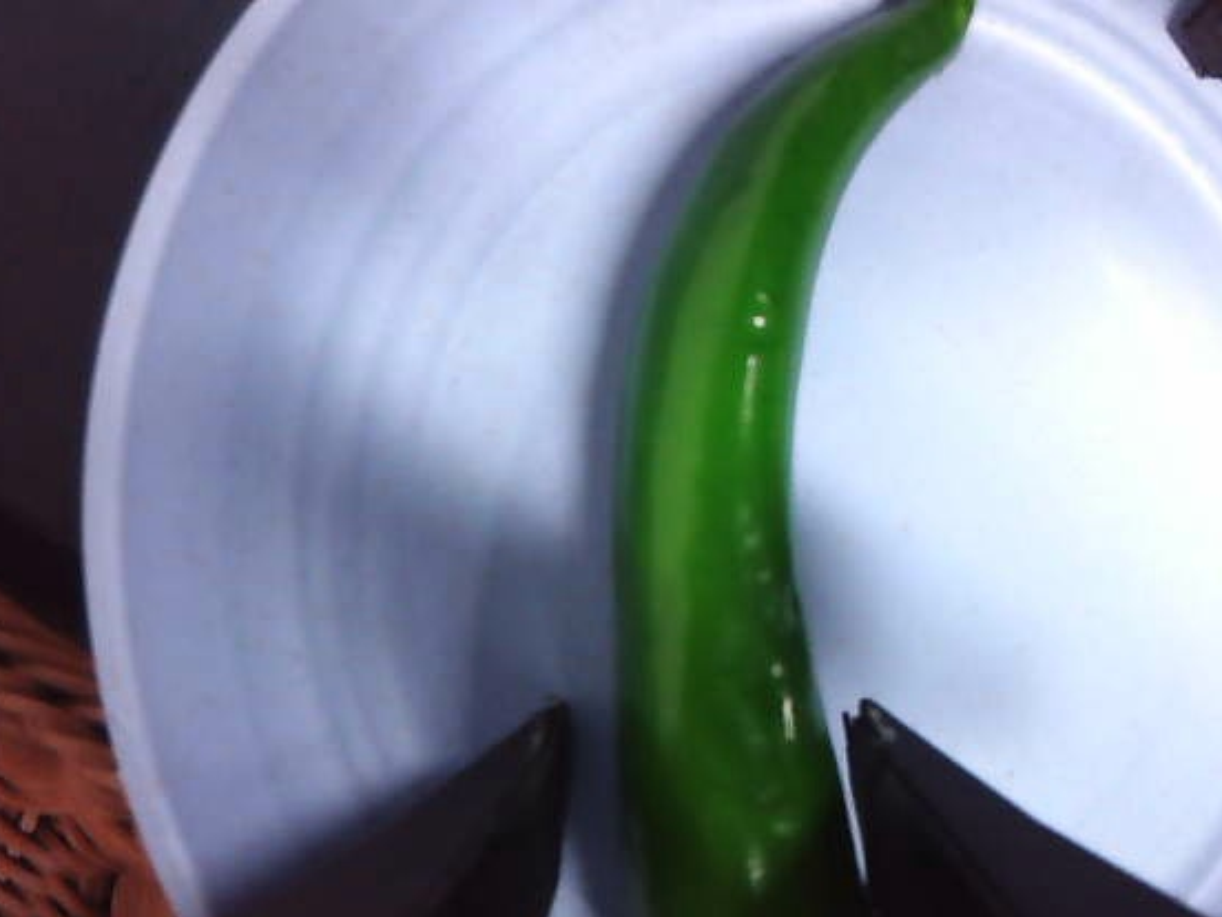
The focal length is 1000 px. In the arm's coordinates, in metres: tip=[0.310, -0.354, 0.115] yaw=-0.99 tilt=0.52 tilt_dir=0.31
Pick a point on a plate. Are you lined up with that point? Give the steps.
Plate: at (1094, 444)
Going straight down, the gripper lands at: (711, 736)
Gap right in the image: about 0.067 m
Gap up in the image: about 0.046 m
Image right, in the arm's axes = (cos(yaw), sin(yaw)) = (cos(-0.99), sin(-0.99)) = (0.549, -0.836)
Image up, in the arm's axes = (-sin(yaw), cos(yaw)) = (0.836, 0.549)
Move = gap right * image right + gap up * image up = 0.067 * (0.549, -0.836) + 0.046 * (0.836, 0.549) = (0.075, -0.031) m
New position = tip + move = (0.310, -0.354) + (0.075, -0.031) = (0.385, -0.385) m
Distance to move = sqrt(0.075^2 + (-0.031)^2) = 0.081 m
Lined up (within 0.02 m)? 0.081 >= 0.02, so no
